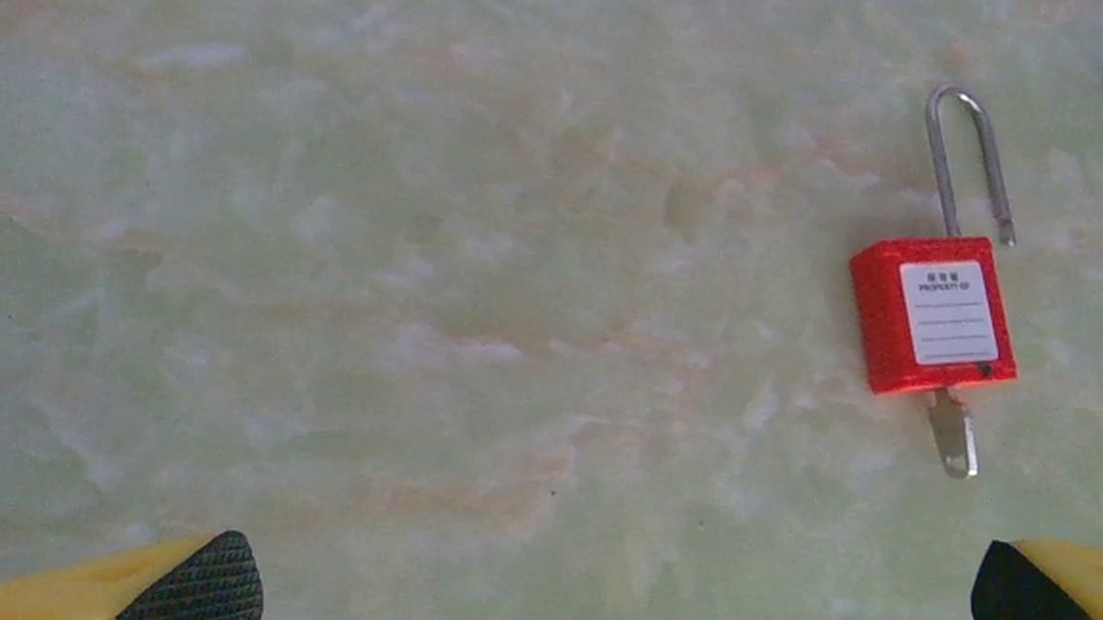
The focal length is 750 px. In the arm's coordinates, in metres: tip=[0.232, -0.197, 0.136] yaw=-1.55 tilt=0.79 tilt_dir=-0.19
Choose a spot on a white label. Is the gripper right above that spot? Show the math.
White label: pixel (949, 311)
Spot straight below the gripper: (531, 508)
Gap right in the image ≈ 0.119 m
Gap up in the image ≈ 0.058 m
Image right, in the arm's axes = (cos(yaw), sin(yaw)) = (cos(-1.55), sin(-1.55)) = (0.021, -1.000)
Image up, in the arm's axes = (-sin(yaw), cos(yaw)) = (1.000, 0.021)
Move = gap right × image right + gap up × image up = 0.119 × (0.021, -1.000) + 0.058 × (1.000, 0.021) = (0.060, -0.118) m
New position = tip + move = (0.232, -0.197) + (0.060, -0.118) = (0.292, -0.315) m
Length of the move = √(0.060² + (-0.118)²) = 0.132 m
Lined up (within 0.02 m)? 0.132 ≥ 0.02, so no
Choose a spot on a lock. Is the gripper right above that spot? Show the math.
Lock: pixel (882, 321)
Spot straight below the gripper: (531, 508)
Gap right in the image ≈ 0.102 m
Gap up in the image ≈ 0.056 m
Image right, in the arm's axes = (cos(yaw), sin(yaw)) = (cos(-1.55), sin(-1.55)) = (0.021, -1.000)
Image up, in the arm's axes = (-sin(yaw), cos(yaw)) = (1.000, 0.021)
Move = gap right × image right + gap up × image up = 0.102 × (0.021, -1.000) + 0.056 × (1.000, 0.021) = (0.058, -0.101) m
New position = tip + move = (0.232, -0.197) + (0.058, -0.101) = (0.290, -0.298) m
Length of the move = √(0.058² + (-0.101)²) = 0.116 m
Lined up (within 0.02 m)? 0.116 ≥ 0.02, so no
